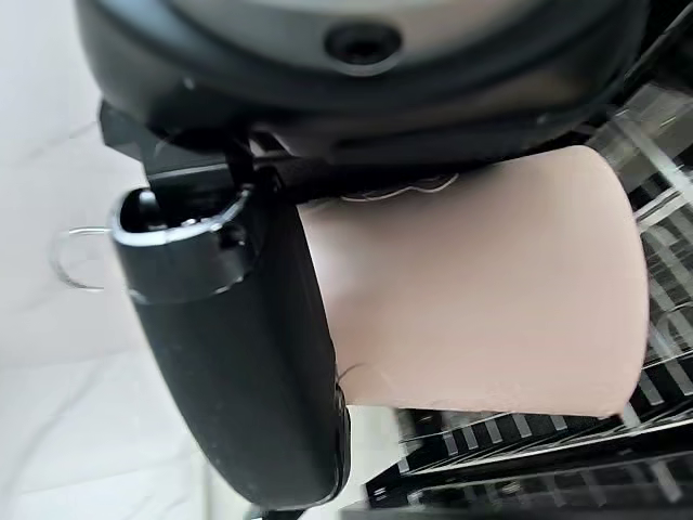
<question>I'm checking: the spot at pixel column 610, row 388 further than 5 centimeters from the camera?</question>
<answer>Yes.</answer>
<question>How far does the spot at pixel column 243, row 492 lie from the point of view of this shot? Use cm. Roughly is fine. Number only.</question>
<answer>8</answer>
<question>Tell me the distance between the camera and the spot at pixel column 396, row 307. Use cm. Roughly is fine. Number only.</question>
<answer>10</answer>
<question>Give me the range from the camera to the spot at pixel column 492, row 343. Use cm. Roughly is fine. Number only.</question>
<answer>9</answer>
<question>Estimate the camera's range to the spot at pixel column 299, row 157. Use cm. Roughly is fine. Number only.</question>
<answer>6</answer>
<question>Tell me the distance between the camera and the spot at pixel column 229, row 349. Use cm. Roughly is fine. Number only.</question>
<answer>6</answer>
<question>What's the range from the camera to the spot at pixel column 363, row 306? Use cm. Roughly is fine. Number only.</question>
<answer>10</answer>
